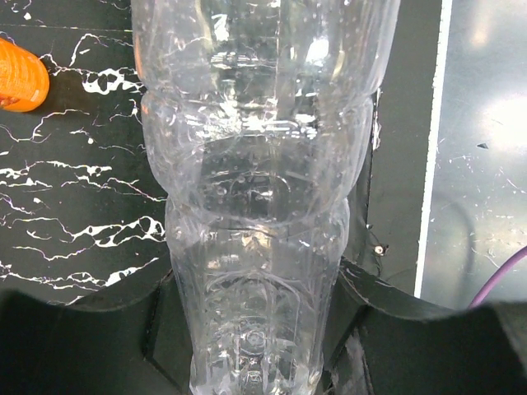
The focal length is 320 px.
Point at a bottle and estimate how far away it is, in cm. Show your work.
Location: (25, 78)
Endpoints: (24, 50), (24, 111)
Size in pixels = 111 - 50 = 61 px
True size ≈ 5.7 cm
Distance from the camera = focal length · true size / size in pixels = 320 · 5.7 / 61 = 29.9 cm
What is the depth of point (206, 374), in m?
0.100
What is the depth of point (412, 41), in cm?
32.4
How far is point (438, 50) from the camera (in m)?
0.325
